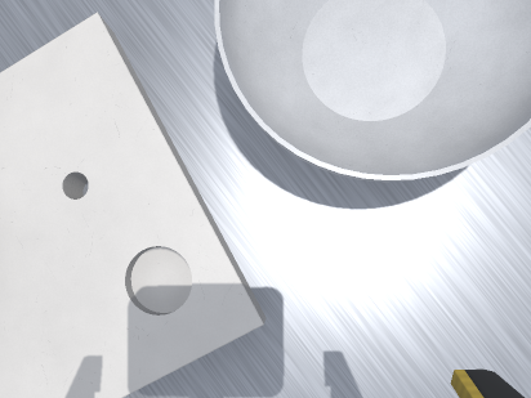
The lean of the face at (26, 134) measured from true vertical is 90°.
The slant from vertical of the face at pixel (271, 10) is 47°.
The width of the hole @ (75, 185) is 14 mm.
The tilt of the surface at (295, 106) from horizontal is 40°.
